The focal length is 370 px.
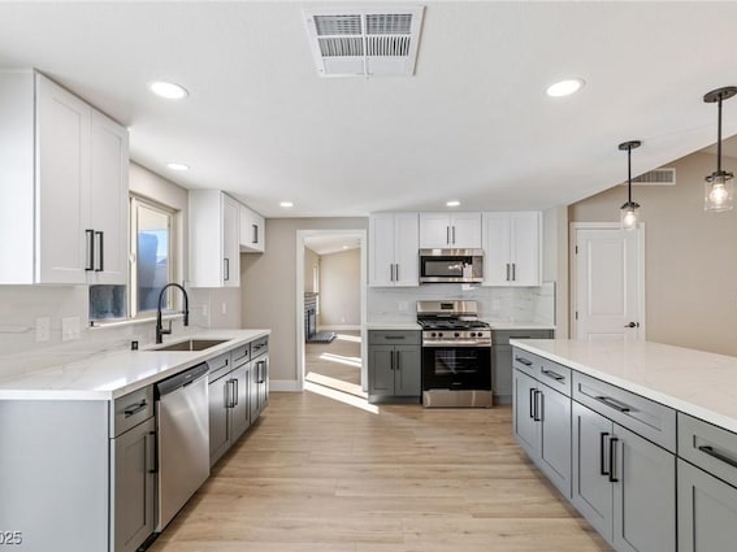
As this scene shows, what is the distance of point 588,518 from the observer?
2.01m

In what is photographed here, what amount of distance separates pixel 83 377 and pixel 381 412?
2962 mm

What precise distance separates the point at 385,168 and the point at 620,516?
2527 millimetres

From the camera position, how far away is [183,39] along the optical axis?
53.4 inches

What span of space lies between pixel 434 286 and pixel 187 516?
11.9ft

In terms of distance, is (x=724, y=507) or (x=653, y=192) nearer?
(x=724, y=507)

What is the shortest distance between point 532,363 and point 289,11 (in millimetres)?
2590

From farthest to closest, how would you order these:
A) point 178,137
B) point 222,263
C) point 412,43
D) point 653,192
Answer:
point 653,192 → point 222,263 → point 178,137 → point 412,43

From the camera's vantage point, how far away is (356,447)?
10.5ft

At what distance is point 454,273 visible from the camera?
182 inches

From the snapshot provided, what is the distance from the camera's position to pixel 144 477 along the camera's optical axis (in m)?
1.81

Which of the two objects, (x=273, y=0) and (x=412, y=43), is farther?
(x=412, y=43)

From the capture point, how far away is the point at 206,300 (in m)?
3.81

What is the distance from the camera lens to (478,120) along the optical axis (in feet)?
6.79

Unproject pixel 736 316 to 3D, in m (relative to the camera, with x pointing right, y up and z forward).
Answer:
(4.30, -0.47, 4.38)

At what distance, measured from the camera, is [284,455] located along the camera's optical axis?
9.94 ft

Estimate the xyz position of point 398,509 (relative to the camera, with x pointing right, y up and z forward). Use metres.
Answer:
(0.18, -1.45, 2.28)

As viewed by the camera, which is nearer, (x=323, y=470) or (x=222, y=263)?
(x=323, y=470)

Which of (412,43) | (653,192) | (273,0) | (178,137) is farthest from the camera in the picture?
(653,192)

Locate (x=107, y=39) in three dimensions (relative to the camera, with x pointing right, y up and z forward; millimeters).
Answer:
(-974, 880, 1362)

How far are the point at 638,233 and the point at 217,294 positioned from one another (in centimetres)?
491

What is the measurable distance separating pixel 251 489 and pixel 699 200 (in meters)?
5.61

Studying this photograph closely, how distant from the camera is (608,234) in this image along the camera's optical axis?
440cm
